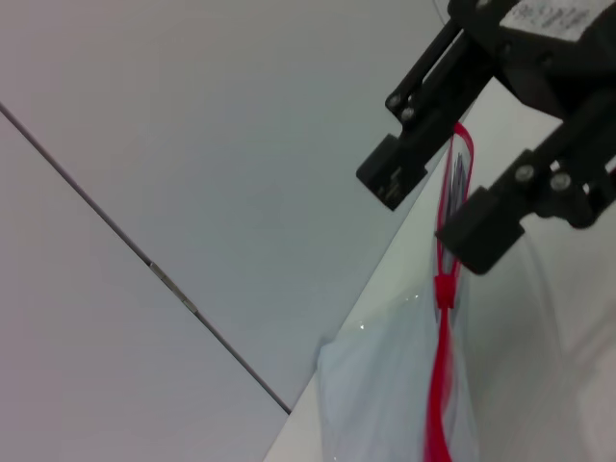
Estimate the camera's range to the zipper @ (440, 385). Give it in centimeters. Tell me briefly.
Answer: Looks like 35.3 cm.
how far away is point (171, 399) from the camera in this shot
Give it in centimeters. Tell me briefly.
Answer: Roughly 36.3 cm from the viewpoint.
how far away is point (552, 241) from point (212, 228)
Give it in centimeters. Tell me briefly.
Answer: Just about 23.2 cm.
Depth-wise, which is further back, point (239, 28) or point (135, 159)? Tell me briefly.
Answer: Point (239, 28), I'd say.
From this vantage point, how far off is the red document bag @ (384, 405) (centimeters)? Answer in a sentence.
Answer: I'd say 38.2 cm.
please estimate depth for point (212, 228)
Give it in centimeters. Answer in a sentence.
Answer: The depth is 38.4 cm.
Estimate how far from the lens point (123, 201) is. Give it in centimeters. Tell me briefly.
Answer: 34.2 cm, roughly.
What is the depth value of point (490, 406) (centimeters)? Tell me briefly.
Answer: Close to 34.0 cm.
